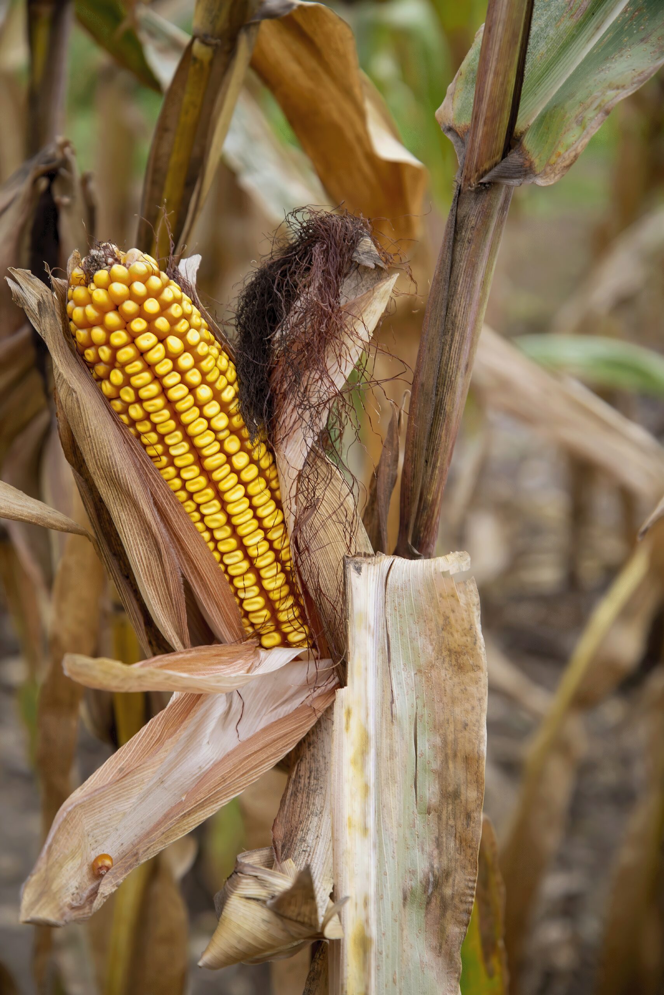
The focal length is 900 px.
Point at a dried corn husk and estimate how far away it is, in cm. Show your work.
Location: (170, 786)
Edges: (21, 905), (313, 670)
Size in pixels = √((313 - 21)² + (905 - 670)²) = 375 px
Real size ≈ 15.3 cm
Distance from the camera = focal length · real size / size in pixels = 900 · 15.3 / 375 = 36.7 cm
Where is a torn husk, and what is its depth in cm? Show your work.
Location: (266, 912)
Edges: (199, 961), (313, 887)
Size in pixels = √((313 - 199)² + (961 - 887)²) = 136 px
Real size ≈ 5.0 cm
Distance from the camera = focal length · real size / size in pixels = 900 · 5.0 / 136 = 33.1 cm
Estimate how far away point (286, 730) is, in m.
0.382
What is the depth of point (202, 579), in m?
0.391
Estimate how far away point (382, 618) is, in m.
0.374
